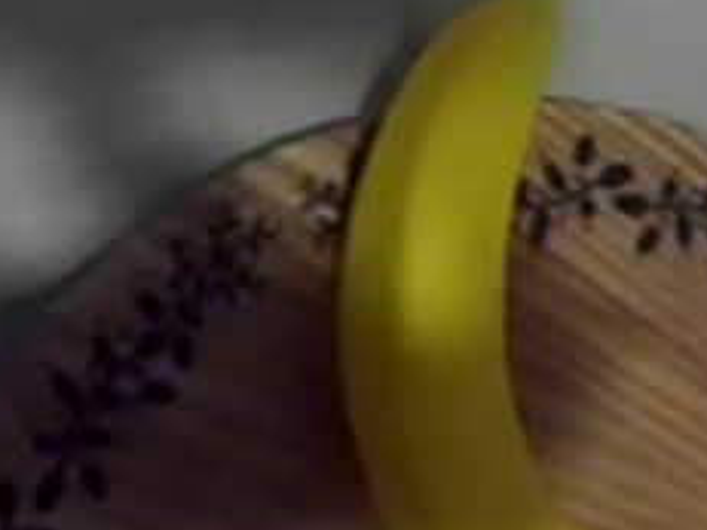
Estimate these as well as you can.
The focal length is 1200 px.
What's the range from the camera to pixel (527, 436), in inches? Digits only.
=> 10.5
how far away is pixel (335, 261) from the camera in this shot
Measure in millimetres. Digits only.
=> 255
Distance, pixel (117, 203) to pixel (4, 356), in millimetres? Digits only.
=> 41
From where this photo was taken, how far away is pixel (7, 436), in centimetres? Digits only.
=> 23.8
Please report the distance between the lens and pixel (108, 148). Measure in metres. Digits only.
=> 0.253
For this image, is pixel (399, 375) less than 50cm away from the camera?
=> yes
